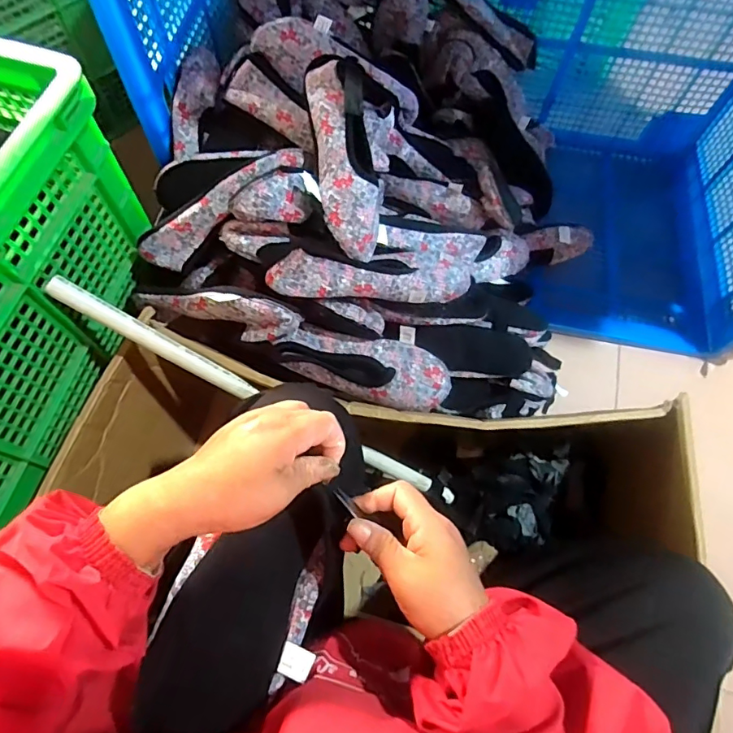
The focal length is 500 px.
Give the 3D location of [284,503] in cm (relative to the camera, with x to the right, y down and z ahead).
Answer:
(-5.6, 9.5, 34.4)

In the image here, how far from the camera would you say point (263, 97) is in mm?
696

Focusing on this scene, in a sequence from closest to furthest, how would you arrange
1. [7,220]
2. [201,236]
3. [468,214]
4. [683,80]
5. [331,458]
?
[331,458] → [7,220] → [201,236] → [468,214] → [683,80]

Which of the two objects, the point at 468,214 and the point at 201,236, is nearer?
the point at 201,236

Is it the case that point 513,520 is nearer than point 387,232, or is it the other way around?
point 387,232

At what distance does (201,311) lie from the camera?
2.055 feet

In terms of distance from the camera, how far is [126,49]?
1.947ft

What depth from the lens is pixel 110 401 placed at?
0.646 m

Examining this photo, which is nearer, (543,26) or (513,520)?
(513,520)

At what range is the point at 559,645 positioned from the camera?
0.322 meters

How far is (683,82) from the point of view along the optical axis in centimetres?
103.7

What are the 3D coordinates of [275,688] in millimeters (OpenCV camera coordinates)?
(-68, 242, 374)

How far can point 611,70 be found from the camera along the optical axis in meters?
1.056

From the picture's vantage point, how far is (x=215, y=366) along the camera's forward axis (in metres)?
0.633

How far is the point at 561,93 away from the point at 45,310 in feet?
3.609

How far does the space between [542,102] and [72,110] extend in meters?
0.968

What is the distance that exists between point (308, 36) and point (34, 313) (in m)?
0.508

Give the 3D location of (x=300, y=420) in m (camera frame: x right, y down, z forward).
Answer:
(-0.047, 0.038, 0.353)

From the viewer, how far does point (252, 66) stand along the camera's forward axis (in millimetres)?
694

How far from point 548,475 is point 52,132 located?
2.578 feet

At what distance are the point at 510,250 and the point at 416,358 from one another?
28.6 centimetres

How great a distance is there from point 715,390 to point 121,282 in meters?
1.825

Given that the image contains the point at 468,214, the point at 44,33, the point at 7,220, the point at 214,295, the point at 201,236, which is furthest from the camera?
the point at 44,33
